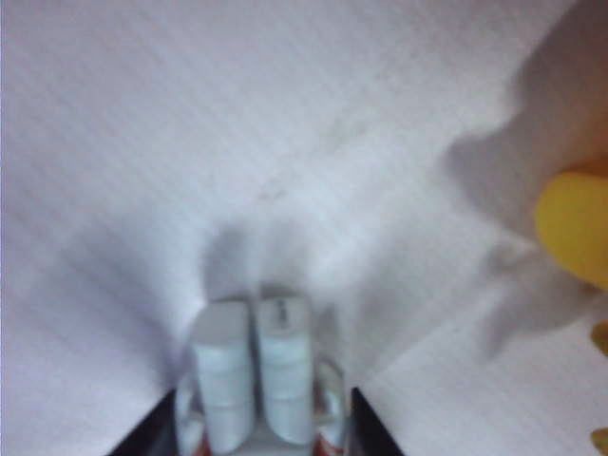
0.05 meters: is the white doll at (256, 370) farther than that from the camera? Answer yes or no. yes
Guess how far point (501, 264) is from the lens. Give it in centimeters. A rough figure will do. Estimated at 9 centimeters.
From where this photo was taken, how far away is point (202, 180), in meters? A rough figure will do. I'd say 0.08 meters.
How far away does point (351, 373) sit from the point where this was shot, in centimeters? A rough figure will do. Close to 10 centimeters.
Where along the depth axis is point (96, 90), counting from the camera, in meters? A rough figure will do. It's roughly 0.07 meters from the lens.
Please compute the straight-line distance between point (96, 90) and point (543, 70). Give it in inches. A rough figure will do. About 3 inches.
